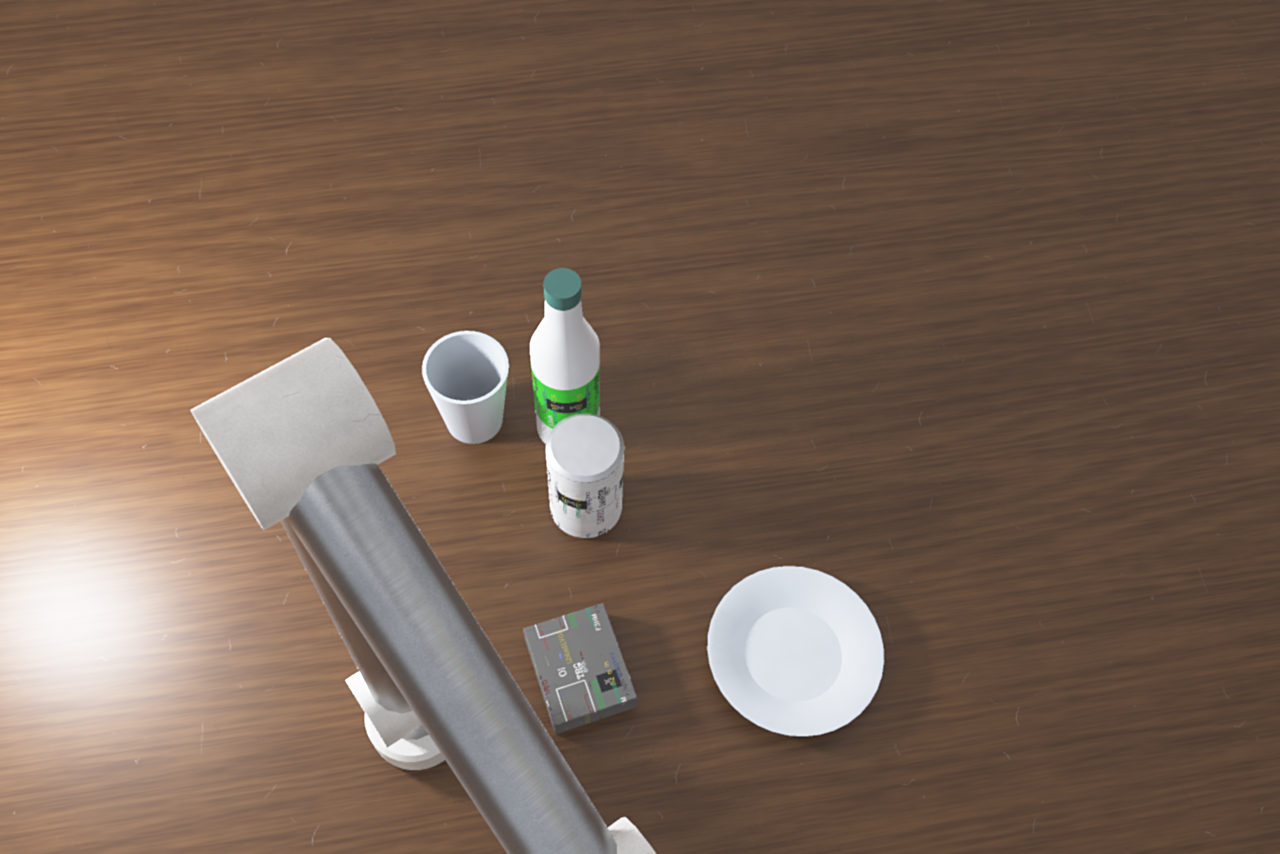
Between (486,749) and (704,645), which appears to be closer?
(486,749)

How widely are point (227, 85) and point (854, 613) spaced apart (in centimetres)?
90.3

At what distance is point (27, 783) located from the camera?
1003 millimetres

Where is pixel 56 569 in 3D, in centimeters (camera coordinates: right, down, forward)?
(-51.9, 12.7, 109.4)

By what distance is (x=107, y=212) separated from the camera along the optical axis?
1.288 meters

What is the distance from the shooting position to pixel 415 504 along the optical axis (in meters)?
1.136

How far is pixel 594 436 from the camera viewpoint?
1.037 m

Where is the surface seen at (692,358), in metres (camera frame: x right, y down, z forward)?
(0.052, -0.068, 1.223)

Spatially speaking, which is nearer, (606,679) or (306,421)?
(306,421)

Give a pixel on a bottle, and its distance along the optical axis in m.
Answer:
(564, 355), 1.032 m

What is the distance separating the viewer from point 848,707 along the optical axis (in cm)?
104.0

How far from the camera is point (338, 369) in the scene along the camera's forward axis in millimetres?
529

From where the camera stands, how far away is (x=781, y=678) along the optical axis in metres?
1.062

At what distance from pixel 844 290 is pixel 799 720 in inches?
18.11

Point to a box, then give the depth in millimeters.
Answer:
(580, 668), 1036 millimeters

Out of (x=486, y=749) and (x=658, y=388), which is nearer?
(x=486, y=749)

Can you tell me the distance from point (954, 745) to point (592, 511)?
0.367 m

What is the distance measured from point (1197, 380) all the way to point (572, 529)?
0.645 meters

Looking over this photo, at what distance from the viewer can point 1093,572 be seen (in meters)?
1.124
